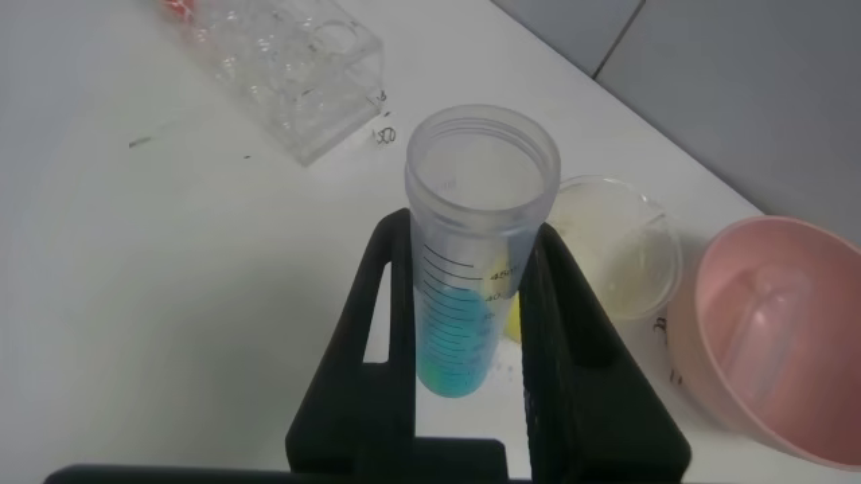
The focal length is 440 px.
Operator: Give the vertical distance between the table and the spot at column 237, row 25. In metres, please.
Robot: approx. 0.024 m
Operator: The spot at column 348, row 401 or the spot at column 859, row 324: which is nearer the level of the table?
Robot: the spot at column 859, row 324
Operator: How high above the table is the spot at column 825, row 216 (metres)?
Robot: approx. 0.030 m
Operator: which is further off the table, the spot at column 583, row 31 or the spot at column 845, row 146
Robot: the spot at column 845, row 146
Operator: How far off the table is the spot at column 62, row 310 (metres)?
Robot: approx. 0.000 m
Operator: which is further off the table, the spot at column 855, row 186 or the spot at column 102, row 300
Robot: the spot at column 855, row 186
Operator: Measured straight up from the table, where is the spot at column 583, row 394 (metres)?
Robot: approx. 0.222 m
